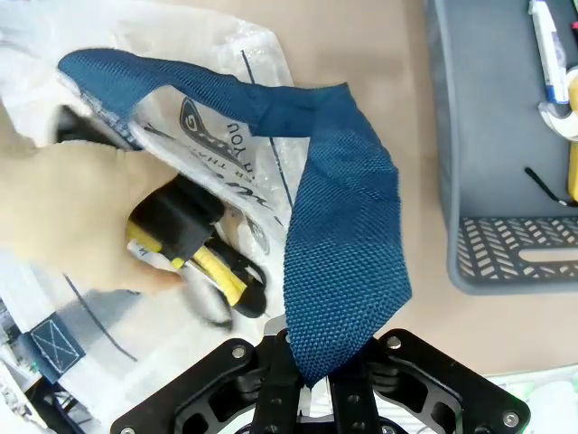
> What distance separates the navy strap handle at (343,227) from the camera? Measure in mm. Number only.
117
> camera to the surface at (322,42) distance pls
Measure in mm. Number only.
298
> Of the two, the surface at (506,52) and the surface at (378,384), which is closest to the camera?
surface at (378,384)
> How far away does the surface at (483,51) sit from the point where this was shot? Measure in mm. Number only.
245
> Along the viewing direction, how far away is the surface at (483,88)? Measure in mm. Number only.
257
